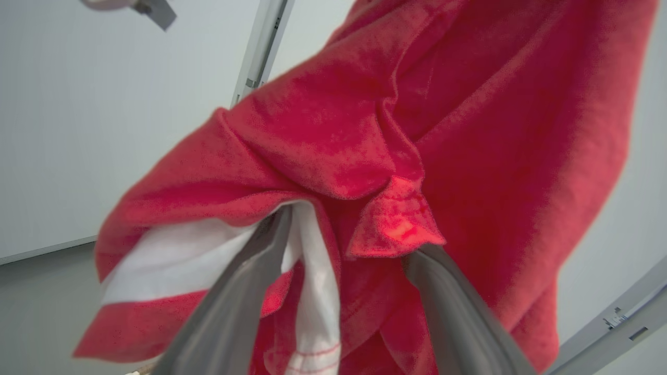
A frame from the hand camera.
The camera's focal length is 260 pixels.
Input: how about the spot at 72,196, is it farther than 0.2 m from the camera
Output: Yep
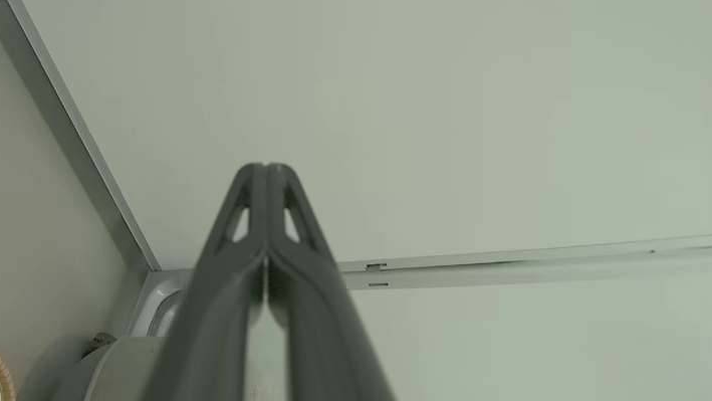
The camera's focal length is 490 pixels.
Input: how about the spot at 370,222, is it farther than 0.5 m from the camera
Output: Yep
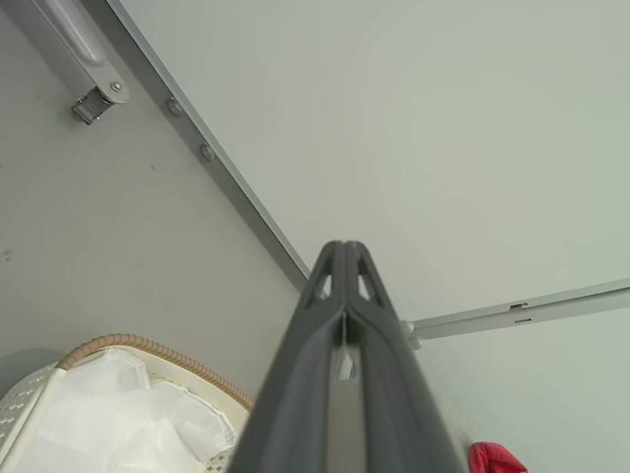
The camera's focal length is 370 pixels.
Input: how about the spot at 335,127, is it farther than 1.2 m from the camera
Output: Nope
